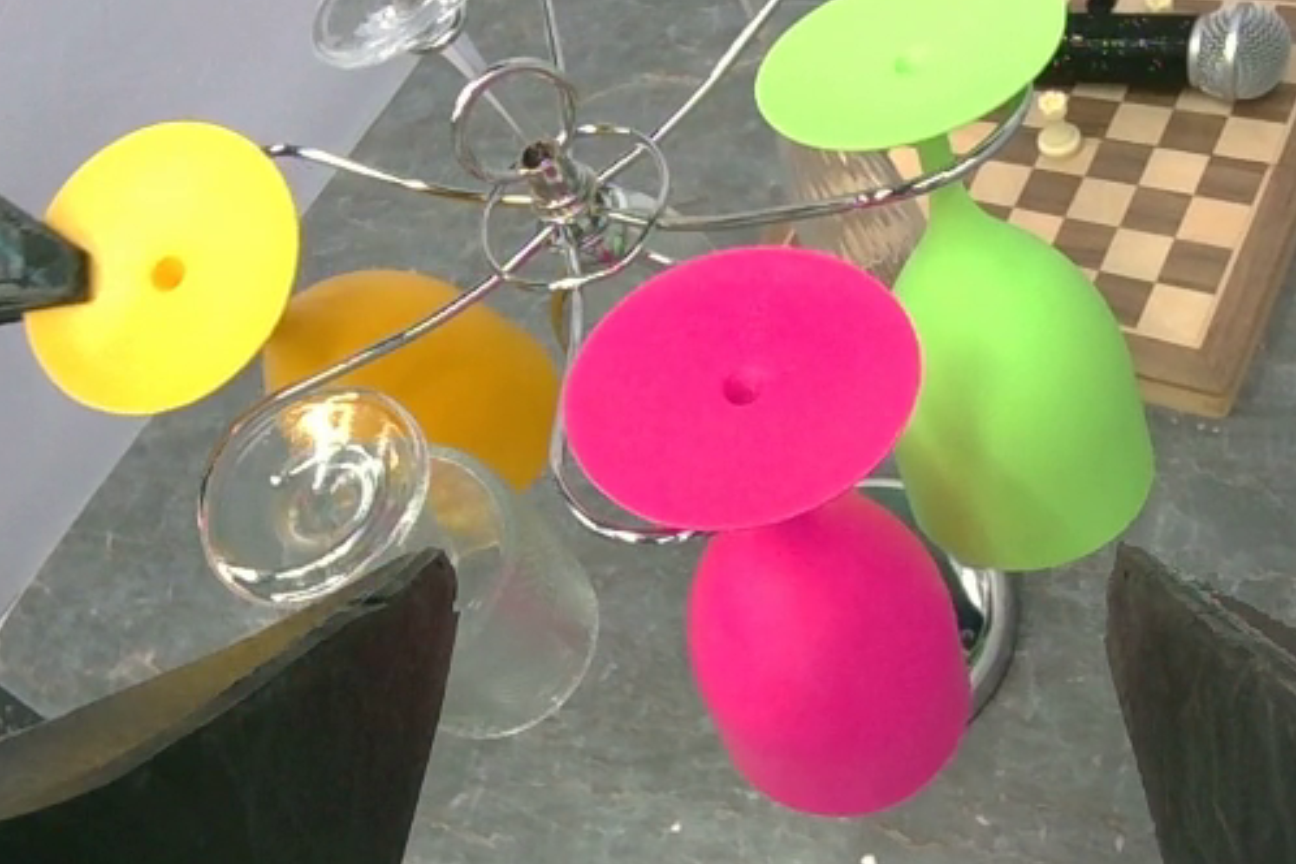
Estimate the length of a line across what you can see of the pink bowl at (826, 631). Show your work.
True size ≈ 7.1 cm
Opposite edges: (705, 703), (952, 622)
Apparent size = √((952 − 705)² + (703 − 622)²) = 260 px
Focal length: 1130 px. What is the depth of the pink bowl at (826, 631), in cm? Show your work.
Depth = focal length × true size ÷ apparent size = 1130 × 7.1 ÷ 260 = 30.9 cm
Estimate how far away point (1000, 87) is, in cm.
24.7
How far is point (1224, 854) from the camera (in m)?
0.11
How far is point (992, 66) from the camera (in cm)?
25.3
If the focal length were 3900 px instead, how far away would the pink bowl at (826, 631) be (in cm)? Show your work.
Depth = focal length × true size ÷ apparent size = 3900 × 7.1 ÷ 260 = 106.5 cm
